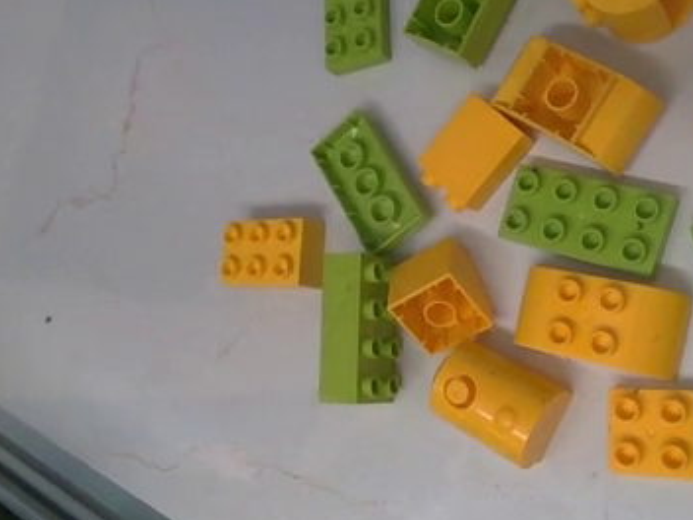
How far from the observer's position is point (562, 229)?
0.297 meters

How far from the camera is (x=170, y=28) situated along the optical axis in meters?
0.454

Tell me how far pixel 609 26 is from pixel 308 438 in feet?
0.731

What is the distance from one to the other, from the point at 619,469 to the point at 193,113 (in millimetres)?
289

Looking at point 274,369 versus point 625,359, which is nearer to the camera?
point 625,359

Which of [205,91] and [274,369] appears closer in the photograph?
[274,369]

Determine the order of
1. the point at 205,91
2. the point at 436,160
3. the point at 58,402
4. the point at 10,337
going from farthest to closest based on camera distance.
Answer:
the point at 10,337 > the point at 58,402 > the point at 205,91 > the point at 436,160

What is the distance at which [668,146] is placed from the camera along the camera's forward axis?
29.3 centimetres

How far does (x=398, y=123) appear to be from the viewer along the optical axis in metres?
0.361

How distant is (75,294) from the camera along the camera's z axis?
18.51 inches

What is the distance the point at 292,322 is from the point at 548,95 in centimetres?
16.1

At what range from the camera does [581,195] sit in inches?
11.80

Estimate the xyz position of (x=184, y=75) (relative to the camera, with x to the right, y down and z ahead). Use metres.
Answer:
(-0.092, -0.104, 0.443)

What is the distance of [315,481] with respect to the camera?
0.360m

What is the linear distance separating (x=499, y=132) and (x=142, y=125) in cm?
23.0

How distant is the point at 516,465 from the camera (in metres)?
0.290

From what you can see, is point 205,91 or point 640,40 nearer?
point 640,40

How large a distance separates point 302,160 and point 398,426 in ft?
0.458

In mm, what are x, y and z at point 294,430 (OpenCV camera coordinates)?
(-25, 82, 370)

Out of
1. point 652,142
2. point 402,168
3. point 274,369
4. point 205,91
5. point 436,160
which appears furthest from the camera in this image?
point 205,91

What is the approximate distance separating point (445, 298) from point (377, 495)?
0.321ft

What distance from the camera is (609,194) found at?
293 millimetres

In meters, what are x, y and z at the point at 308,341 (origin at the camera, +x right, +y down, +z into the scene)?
(-0.018, 0.039, 0.372)
